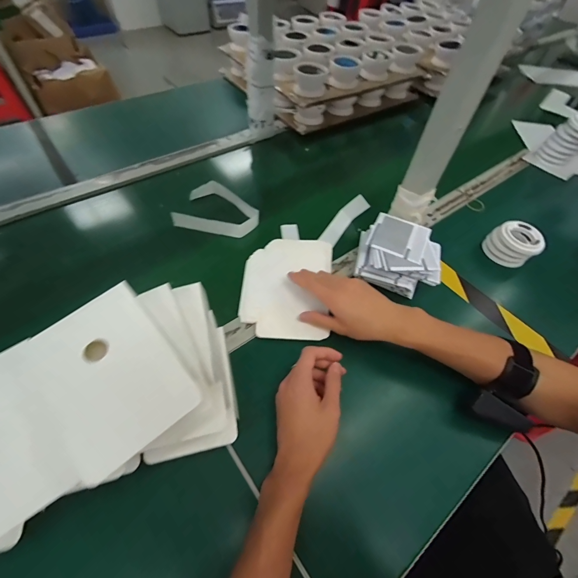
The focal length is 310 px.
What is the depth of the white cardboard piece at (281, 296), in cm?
49.4
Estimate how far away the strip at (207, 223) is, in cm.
58.5
